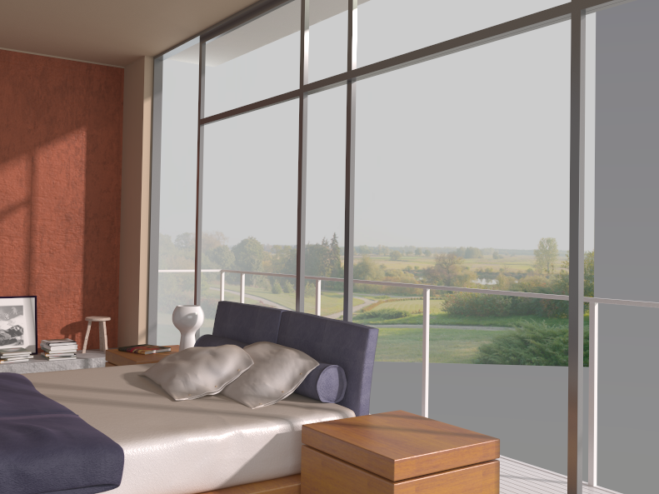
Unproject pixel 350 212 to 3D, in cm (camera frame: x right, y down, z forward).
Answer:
(13, -22, 458)

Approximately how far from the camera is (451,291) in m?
23.6

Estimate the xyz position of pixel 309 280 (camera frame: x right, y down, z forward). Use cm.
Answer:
(-65, 108, 2403)

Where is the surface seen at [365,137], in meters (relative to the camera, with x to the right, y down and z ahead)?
(1.16, -3.57, 23.88)

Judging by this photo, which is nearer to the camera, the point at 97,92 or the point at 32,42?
the point at 32,42

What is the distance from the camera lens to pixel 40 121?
281 inches

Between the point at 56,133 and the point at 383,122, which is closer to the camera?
the point at 56,133

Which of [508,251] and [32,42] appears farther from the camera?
[508,251]

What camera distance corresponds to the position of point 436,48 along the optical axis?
388 cm

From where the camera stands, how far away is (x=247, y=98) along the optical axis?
2420 centimetres

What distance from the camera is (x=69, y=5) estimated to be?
565cm

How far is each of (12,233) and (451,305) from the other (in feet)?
59.4

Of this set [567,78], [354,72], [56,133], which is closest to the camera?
[354,72]

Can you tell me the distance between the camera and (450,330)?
2365cm

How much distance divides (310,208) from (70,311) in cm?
1690

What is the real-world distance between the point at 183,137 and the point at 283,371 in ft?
70.8

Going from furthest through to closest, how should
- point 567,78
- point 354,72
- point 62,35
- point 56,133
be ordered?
point 567,78 → point 56,133 → point 62,35 → point 354,72

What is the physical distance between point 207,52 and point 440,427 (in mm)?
4865

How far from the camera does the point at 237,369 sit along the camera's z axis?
385 cm

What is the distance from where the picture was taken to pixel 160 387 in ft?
13.1

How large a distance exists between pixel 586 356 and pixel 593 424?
2060 centimetres

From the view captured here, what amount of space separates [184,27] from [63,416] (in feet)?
12.8

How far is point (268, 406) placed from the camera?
3.54m
